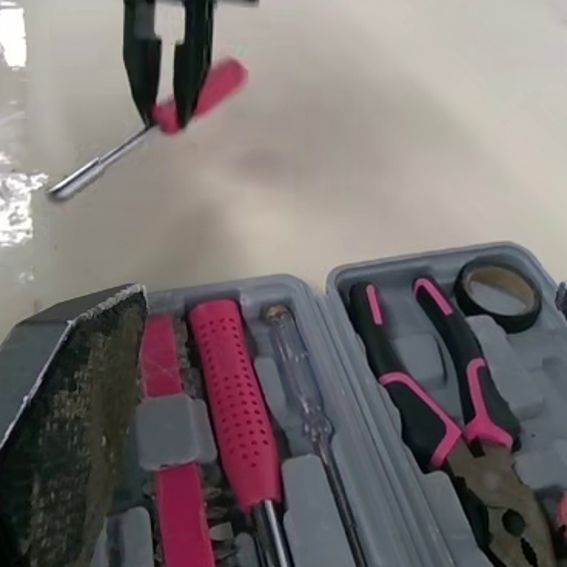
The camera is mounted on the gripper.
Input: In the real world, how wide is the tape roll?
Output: 4.3 centimetres
